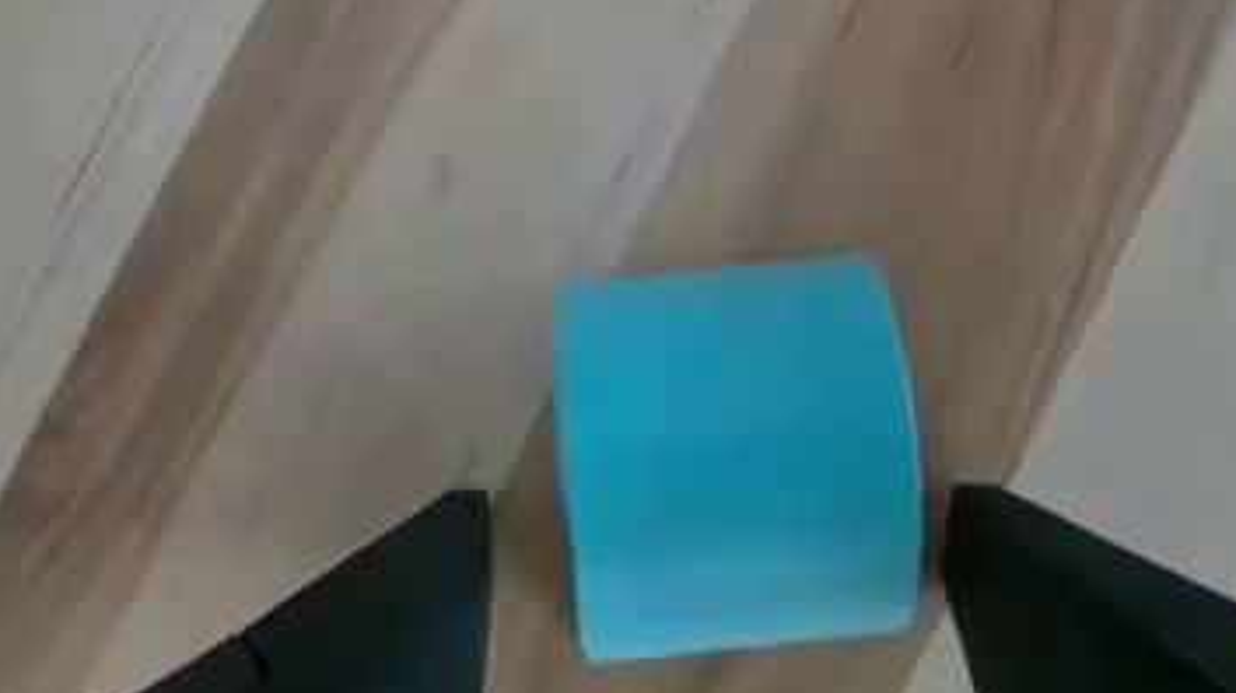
The teal cube less wide than 0.51 in? Answer yes or no.
No
Please report the distance between the lens and the teal cube. I need it in inches. No need to be exact. Just the number.
4
